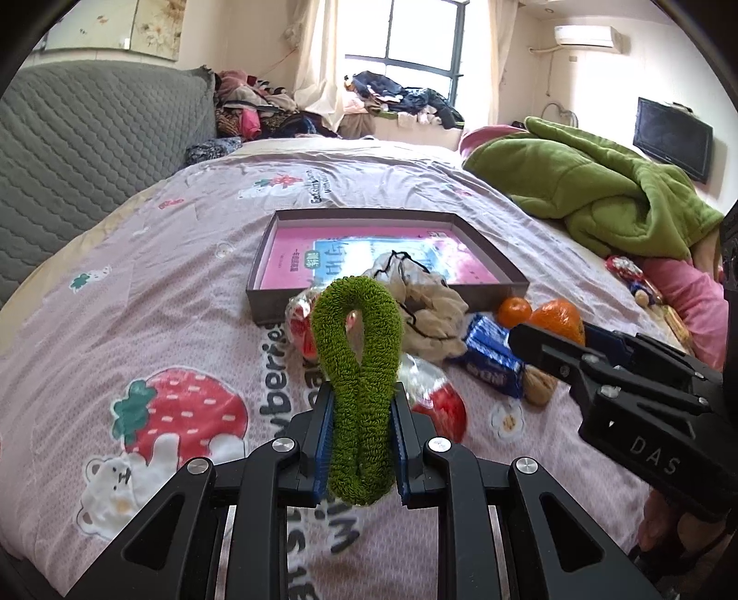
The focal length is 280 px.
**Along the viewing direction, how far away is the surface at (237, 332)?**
239 millimetres

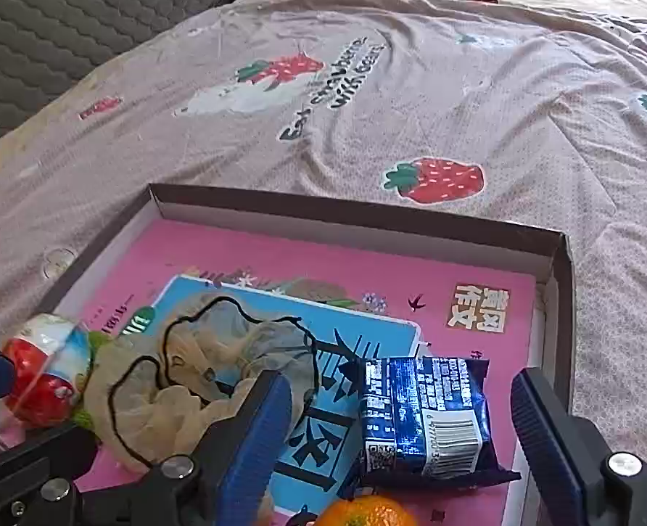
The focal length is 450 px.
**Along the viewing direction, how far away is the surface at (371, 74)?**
458 millimetres

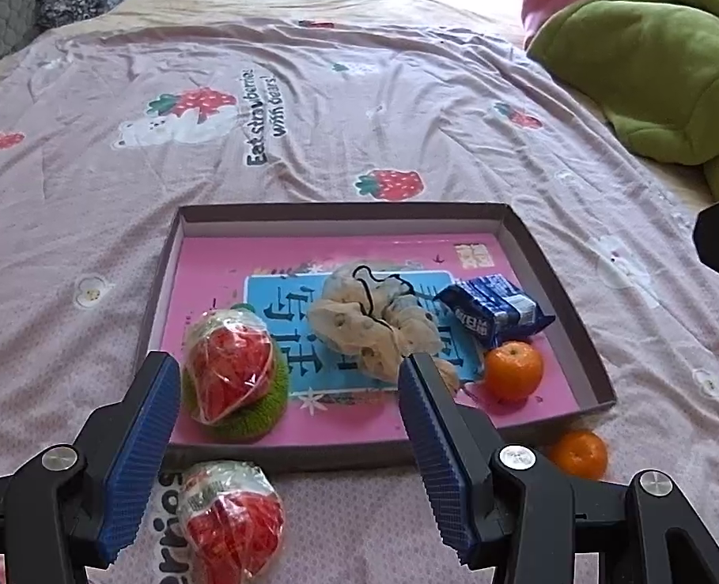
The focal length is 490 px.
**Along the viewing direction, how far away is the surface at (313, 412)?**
296 millimetres

